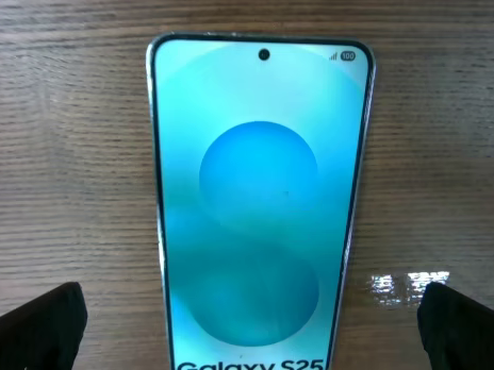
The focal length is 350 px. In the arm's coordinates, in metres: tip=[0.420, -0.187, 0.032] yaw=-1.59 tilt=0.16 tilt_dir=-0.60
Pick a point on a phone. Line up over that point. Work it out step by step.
Phone: pixel (260, 98)
Where the gripper would land: (243, 235)
Error right in the picture: about 0.005 m
Error up in the picture: about 0.051 m
Picture right, in the arm's axes = (cos(yaw), sin(yaw)) = (cos(-1.59), sin(-1.59)) = (-0.019, -1.000)
Picture up, in the arm's axes = (-sin(yaw), cos(yaw)) = (1.000, -0.019)
Move = error right * picture right + error up * picture up = 0.005 * (-0.019, -1.000) + 0.051 * (1.000, -0.019) = (0.051, -0.006) m
Goal = tip + move = (0.420, -0.187) + (0.051, -0.006) = (0.471, -0.193) m
Distance to move = sqrt(0.051^2 + (-0.006)^2) = 0.051 m
Lined up before moving (within 0.02 m)? 0.051 >= 0.02, so no
